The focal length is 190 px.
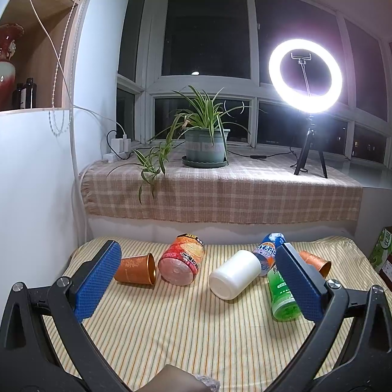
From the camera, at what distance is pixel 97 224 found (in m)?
0.535

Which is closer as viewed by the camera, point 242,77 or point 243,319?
point 243,319

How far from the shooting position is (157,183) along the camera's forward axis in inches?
18.74

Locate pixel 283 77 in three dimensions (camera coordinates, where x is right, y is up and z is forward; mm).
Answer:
(282, 377, 459)

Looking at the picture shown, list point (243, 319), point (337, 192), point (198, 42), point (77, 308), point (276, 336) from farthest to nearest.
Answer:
point (198, 42), point (337, 192), point (243, 319), point (276, 336), point (77, 308)

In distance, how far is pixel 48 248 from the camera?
353 mm

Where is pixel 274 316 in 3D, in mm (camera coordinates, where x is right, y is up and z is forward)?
(142, -220, 265)

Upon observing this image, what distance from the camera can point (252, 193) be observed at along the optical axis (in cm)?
47.4

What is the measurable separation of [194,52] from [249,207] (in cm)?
109.0

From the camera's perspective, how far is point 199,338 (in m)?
0.250

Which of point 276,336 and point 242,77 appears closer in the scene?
point 276,336

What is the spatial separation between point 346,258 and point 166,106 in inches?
48.89

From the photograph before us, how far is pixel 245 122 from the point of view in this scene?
113.6 centimetres

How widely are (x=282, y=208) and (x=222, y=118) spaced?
856 millimetres

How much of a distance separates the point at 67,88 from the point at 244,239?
2.239ft

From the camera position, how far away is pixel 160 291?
1.155ft

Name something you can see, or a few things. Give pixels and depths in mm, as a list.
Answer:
- white bottle (234,274): 320 mm
- potted plant (206,145): 530 mm
- red can (182,260): 344 mm

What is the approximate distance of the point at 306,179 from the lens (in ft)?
1.586
